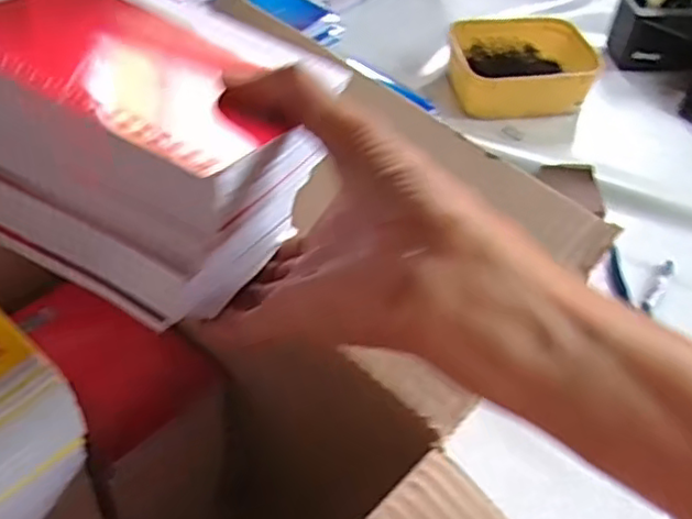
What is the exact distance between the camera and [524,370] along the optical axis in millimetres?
207

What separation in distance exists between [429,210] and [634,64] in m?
1.028

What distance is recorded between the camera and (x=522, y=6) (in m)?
1.286

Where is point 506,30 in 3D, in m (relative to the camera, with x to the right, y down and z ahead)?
(0.244, -0.349, 1.078)

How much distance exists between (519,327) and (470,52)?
3.117ft

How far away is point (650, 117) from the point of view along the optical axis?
1.054 metres

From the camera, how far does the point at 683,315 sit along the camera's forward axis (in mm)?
838

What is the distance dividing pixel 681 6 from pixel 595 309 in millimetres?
1047

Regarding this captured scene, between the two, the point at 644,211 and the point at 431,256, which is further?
the point at 644,211

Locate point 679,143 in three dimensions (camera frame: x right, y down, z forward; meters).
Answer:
(0.478, -0.166, 1.013)

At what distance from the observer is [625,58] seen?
3.620 feet

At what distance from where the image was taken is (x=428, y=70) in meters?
1.136

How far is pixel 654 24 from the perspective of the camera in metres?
1.067

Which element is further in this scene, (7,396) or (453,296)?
(7,396)

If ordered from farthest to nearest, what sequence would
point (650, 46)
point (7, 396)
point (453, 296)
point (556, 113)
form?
point (650, 46)
point (556, 113)
point (7, 396)
point (453, 296)

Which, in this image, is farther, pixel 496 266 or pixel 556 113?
pixel 556 113

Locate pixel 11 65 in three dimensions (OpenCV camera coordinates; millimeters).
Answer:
(-112, -65, 239)

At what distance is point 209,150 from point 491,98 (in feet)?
2.600

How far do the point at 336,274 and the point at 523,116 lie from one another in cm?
84.6

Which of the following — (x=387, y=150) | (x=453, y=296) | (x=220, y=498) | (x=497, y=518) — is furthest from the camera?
(x=220, y=498)

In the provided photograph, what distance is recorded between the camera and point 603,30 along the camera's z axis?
1185mm

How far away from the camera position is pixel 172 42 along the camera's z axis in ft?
0.900
